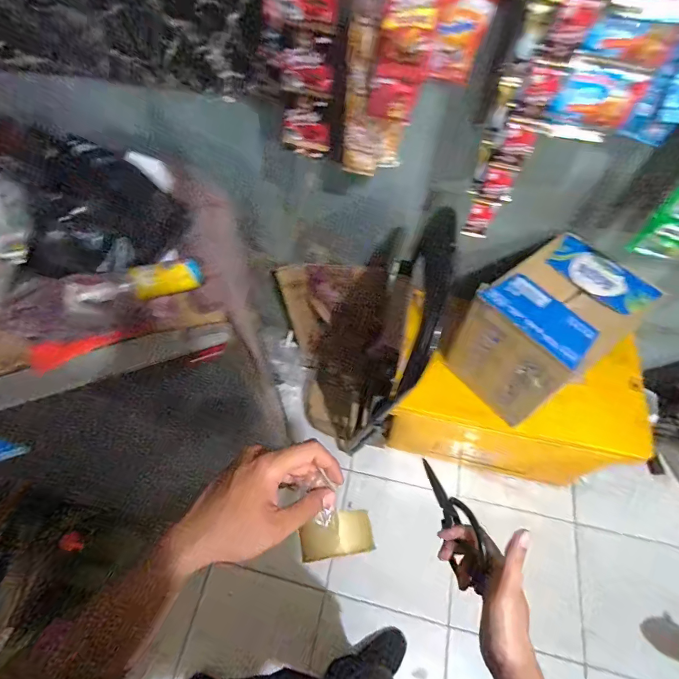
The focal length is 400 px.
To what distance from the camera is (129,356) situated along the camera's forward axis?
63.0 centimetres

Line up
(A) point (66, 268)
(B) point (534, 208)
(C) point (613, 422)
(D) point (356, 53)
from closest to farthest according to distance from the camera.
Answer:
(A) point (66, 268)
(D) point (356, 53)
(B) point (534, 208)
(C) point (613, 422)

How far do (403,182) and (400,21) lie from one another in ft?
1.840

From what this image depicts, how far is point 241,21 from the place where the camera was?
82.1 centimetres

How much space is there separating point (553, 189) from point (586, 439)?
0.800 meters

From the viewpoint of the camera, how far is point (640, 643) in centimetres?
123.9

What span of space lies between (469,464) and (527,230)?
85.2 centimetres

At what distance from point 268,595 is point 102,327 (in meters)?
1.145

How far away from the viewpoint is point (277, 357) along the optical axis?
1.651m

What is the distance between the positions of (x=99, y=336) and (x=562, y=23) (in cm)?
82.1

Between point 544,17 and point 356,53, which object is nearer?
point 544,17

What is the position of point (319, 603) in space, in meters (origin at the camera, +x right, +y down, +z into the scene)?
(-0.071, 0.873, 1.295)

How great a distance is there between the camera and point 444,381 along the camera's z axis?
59.37 inches

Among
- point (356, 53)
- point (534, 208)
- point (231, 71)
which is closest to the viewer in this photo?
point (356, 53)

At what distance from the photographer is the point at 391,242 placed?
4.301 ft

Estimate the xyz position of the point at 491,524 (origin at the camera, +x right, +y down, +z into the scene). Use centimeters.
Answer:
(54.0, 66.6, 143.6)

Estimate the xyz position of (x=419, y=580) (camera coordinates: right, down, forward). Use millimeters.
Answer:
(254, 777, 1276)

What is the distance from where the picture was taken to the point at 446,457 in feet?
5.021

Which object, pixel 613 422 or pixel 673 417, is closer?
pixel 613 422

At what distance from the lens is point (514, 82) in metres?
0.670

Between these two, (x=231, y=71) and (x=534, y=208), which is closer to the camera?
(x=231, y=71)

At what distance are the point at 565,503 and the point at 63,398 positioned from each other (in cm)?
153.3

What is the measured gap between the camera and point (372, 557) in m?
1.333
